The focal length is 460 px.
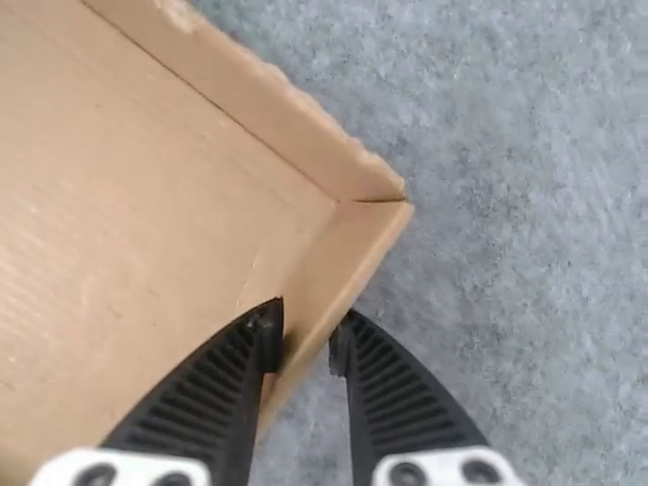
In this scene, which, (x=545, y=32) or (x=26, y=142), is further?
(x=545, y=32)

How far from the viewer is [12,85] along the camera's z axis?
138 millimetres

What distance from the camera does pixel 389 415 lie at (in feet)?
0.305

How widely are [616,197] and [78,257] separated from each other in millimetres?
227

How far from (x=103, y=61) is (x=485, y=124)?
0.147 m

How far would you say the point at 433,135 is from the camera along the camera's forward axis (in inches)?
7.46

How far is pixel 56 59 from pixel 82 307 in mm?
78

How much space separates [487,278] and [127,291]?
0.141 meters

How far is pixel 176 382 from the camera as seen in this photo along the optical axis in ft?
0.309

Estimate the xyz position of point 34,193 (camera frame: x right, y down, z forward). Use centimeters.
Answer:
(-9.3, -1.6, 14.2)

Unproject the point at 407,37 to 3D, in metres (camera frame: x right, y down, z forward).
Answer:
(0.030, -0.085, 0.188)

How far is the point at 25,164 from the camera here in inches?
5.54

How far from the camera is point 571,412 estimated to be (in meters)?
0.205

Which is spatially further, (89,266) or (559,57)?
(559,57)

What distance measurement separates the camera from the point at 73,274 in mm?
146

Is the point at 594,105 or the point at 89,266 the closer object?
the point at 89,266

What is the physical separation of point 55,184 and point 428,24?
0.504 ft

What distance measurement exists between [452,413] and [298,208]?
0.303ft

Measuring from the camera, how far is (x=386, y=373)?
0.105m

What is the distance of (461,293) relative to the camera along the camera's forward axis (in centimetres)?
19.2

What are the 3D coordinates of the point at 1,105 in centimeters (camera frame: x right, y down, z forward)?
(-10.1, -4.2, 13.8)
